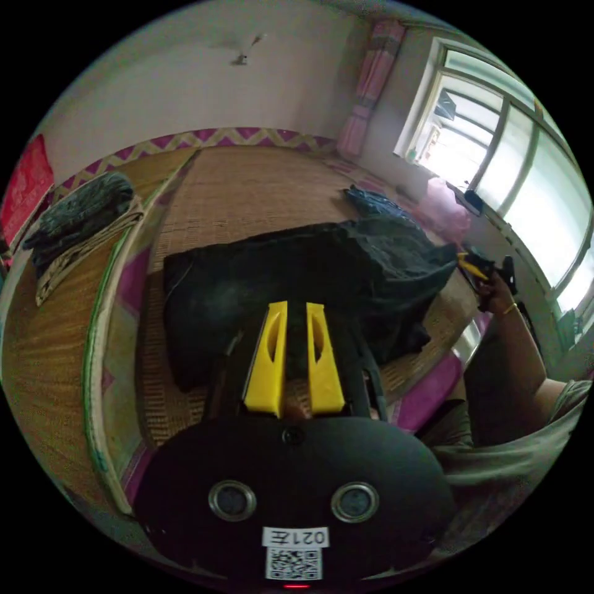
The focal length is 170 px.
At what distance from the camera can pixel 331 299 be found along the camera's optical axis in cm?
30.4

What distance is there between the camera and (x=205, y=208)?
417mm

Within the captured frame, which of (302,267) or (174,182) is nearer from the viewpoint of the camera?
(302,267)

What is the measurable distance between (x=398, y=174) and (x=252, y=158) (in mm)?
1259

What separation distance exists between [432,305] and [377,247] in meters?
0.209

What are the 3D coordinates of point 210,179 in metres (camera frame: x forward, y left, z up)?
(0.563, 0.382, 0.518)

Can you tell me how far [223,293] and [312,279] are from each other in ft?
0.524

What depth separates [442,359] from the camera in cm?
29.2

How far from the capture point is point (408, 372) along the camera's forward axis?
0.262 m

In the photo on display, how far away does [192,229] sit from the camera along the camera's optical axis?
0.354 metres

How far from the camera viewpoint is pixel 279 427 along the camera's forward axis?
0.160 feet

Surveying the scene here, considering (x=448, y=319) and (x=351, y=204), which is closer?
(x=448, y=319)

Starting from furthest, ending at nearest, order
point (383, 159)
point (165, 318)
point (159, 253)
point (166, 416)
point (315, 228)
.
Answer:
point (383, 159), point (315, 228), point (159, 253), point (165, 318), point (166, 416)

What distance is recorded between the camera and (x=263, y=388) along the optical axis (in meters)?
0.066

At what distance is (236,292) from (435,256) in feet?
1.999

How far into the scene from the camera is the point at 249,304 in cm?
26.4

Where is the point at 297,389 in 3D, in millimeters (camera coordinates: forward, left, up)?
(214, 4, -114)

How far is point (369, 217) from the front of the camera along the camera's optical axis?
480 mm

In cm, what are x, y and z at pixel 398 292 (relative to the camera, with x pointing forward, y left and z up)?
(34.0, -20.9, 2.1)

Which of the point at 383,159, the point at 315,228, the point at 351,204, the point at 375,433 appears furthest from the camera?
the point at 383,159

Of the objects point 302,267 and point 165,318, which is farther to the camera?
point 302,267

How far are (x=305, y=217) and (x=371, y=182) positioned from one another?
38.96 inches

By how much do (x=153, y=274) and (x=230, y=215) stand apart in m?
0.255
